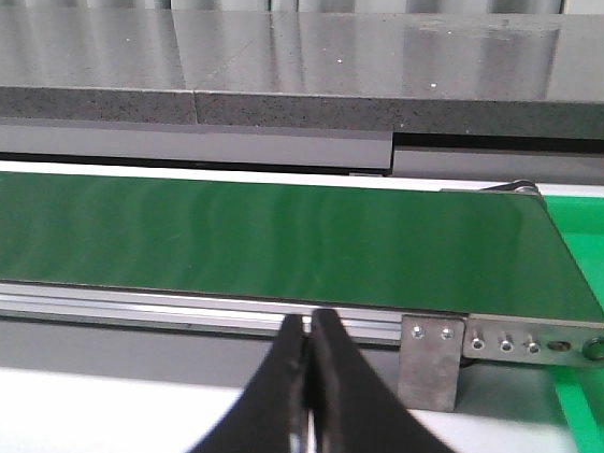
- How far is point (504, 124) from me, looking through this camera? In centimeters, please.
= 55.1
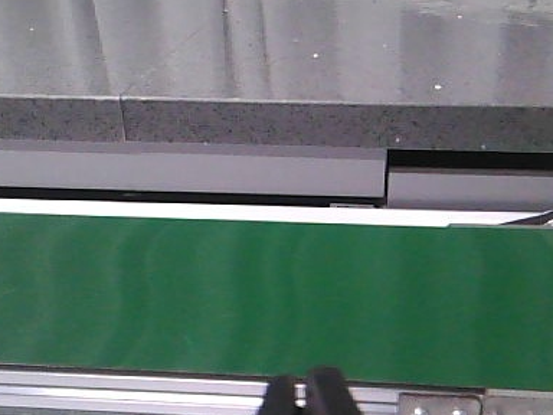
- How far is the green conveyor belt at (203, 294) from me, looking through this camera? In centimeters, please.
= 36.4
